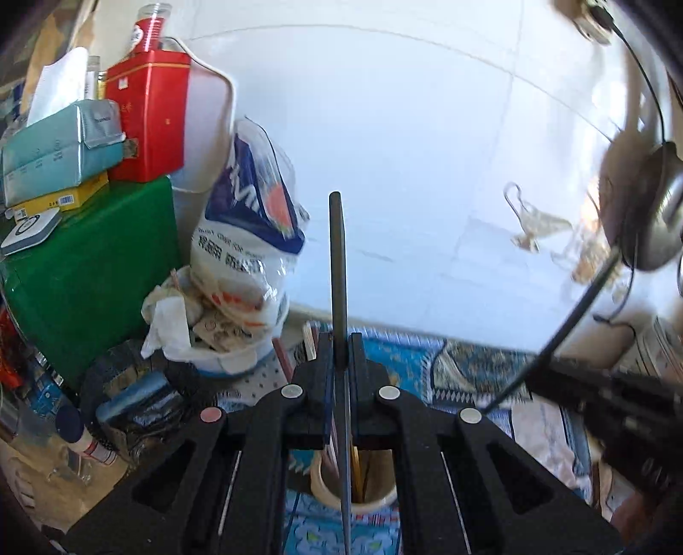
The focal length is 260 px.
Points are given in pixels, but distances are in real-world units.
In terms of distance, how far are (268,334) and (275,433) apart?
0.865 feet

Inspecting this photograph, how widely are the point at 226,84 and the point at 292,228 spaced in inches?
9.63

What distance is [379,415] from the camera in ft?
0.238

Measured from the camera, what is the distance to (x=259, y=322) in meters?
0.306

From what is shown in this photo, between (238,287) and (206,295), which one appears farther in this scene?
(206,295)

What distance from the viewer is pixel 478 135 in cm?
24.4

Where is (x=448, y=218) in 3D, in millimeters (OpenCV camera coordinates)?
(135, -72, 310)

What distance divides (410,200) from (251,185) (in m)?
0.190

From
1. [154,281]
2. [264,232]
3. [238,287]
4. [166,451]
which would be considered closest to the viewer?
[166,451]

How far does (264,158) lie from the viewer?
0.220 metres

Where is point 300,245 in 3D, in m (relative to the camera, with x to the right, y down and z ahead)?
(-0.042, -0.029, 0.260)

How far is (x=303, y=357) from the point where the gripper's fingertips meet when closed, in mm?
288

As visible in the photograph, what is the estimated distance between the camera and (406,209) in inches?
12.46

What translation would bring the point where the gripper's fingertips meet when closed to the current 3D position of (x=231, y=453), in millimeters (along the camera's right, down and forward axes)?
(-33, 20, -69)

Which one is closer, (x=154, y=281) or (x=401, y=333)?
(x=154, y=281)

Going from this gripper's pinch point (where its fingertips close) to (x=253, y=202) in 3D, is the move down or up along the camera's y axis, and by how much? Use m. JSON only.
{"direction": "up", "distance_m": 0.101}

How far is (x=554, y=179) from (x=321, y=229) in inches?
13.03

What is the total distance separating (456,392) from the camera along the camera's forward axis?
0.390 m

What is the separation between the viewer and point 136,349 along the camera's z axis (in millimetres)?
261

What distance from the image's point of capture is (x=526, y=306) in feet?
1.150

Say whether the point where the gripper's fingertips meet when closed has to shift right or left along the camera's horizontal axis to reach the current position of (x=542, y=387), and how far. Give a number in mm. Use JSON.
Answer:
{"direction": "right", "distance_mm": 101}

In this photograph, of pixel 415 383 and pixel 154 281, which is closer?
pixel 154 281

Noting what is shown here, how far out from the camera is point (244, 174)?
21.9cm

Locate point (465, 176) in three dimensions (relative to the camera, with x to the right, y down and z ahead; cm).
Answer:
(14.8, -11.9, 27.6)

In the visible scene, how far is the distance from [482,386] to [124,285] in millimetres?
597

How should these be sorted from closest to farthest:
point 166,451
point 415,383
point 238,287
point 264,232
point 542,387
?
1. point 166,451
2. point 542,387
3. point 264,232
4. point 238,287
5. point 415,383

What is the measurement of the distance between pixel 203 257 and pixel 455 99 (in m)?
0.348
